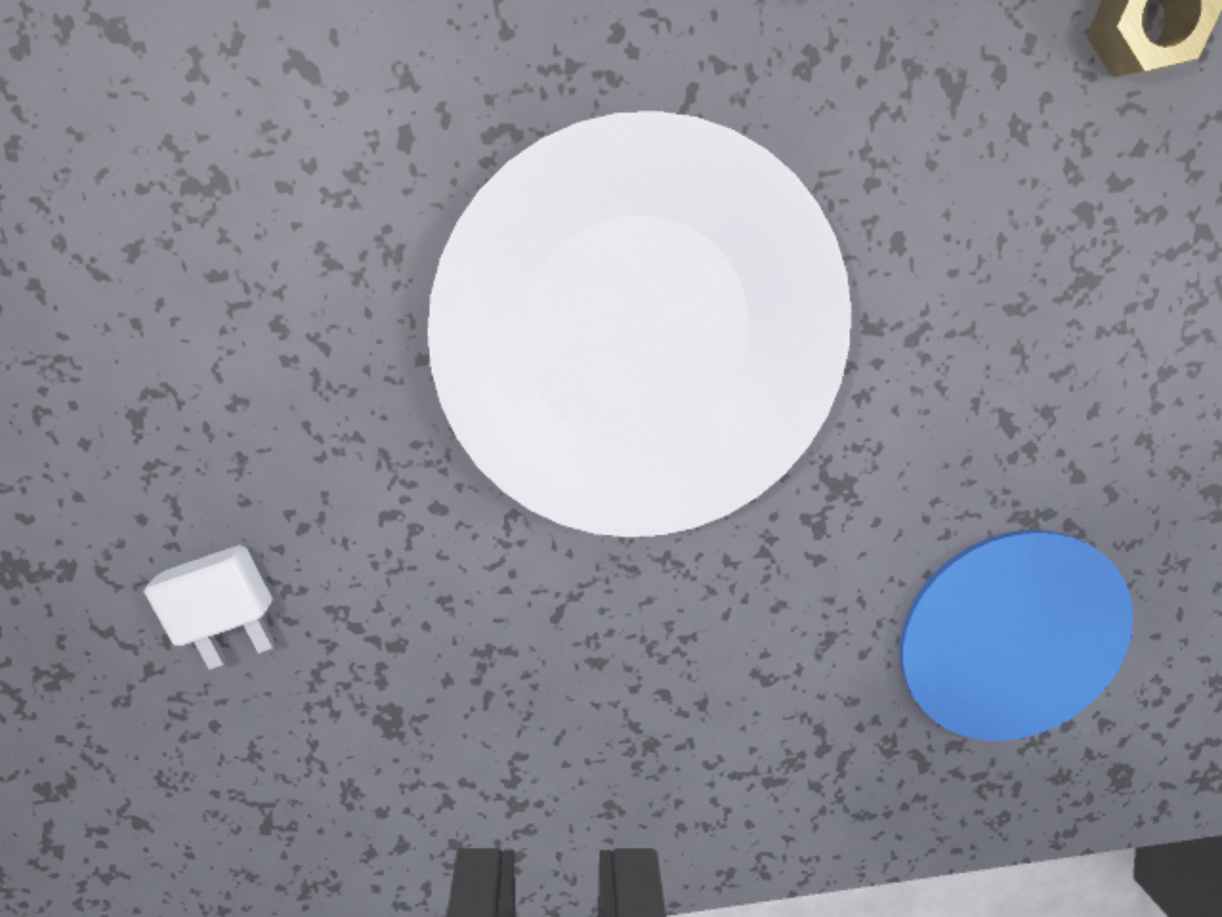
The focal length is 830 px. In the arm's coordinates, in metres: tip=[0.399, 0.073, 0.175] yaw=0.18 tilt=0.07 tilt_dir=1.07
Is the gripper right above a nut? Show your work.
Nut: pixel (1129, 42)
Going straight down, the gripper lands at: (535, 424)
Error right in the image ≈ 0.204 m
Error up in the image ≈ 0.136 m
Image right, in the arm's axes = (cos(yaw), sin(yaw)) = (cos(0.18), sin(0.18)) = (0.984, 0.179)
Image up, in the arm's axes = (-sin(yaw), cos(yaw)) = (-0.179, 0.984)
Move = error right × image right + error up × image up = 0.204 × (0.984, 0.179) + 0.136 × (-0.179, 0.984) = (0.176, 0.170) m
Goal = tip + move = (0.399, 0.073) + (0.176, 0.170) = (0.575, 0.243) m
Distance to move = √(0.176² + 0.170²) = 0.245 m
Lined up (within 0.02 m)? 0.245 ≥ 0.02, so no
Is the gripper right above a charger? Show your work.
Charger: pixel (212, 602)
Going straight down, the gripper lands at: (535, 424)
Error right in the image ≈ -0.128 m
Error up in the image ≈ -0.068 m
Image right, in the arm's axes = (cos(yaw), sin(yaw)) = (cos(0.18), sin(0.18)) = (0.984, 0.179)
Image up, in the arm's axes = (-sin(yaw), cos(yaw)) = (-0.179, 0.984)
Move = error right × image right + error up × image up = -0.128 × (0.984, 0.179) + (-0.068) × (-0.179, 0.984) = (-0.114, -0.090) m
Goal = tip + move = (0.399, 0.073) + (-0.114, -0.090) = (0.285, -0.017) m
Distance to move = √((-0.114)² + (-0.090)²) = 0.145 m
Lined up (within 0.02 m)? 0.145 ≥ 0.02, so no
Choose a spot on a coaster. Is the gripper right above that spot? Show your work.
Coaster: pixel (1014, 635)
Going straight down, the gripper lands at: (535, 424)
Error right in the image ≈ 0.211 m
Error up in the image ≈ -0.098 m
Image right, in the arm's axes = (cos(yaw), sin(yaw)) = (cos(0.18), sin(0.18)) = (0.984, 0.179)
Image up, in the arm's axes = (-sin(yaw), cos(yaw)) = (-0.179, 0.984)
Move = error right × image right + error up × image up = 0.211 × (0.984, 0.179) + (-0.098) × (-0.179, 0.984) = (0.225, -0.059) m
Goal = tip + move = (0.399, 0.073) + (0.225, -0.059) = (0.624, 0.014) m
Distance to move = √(0.225² + (-0.059)²) = 0.233 m
Lined up (within 0.02 m)? 0.233 ≥ 0.02, so no
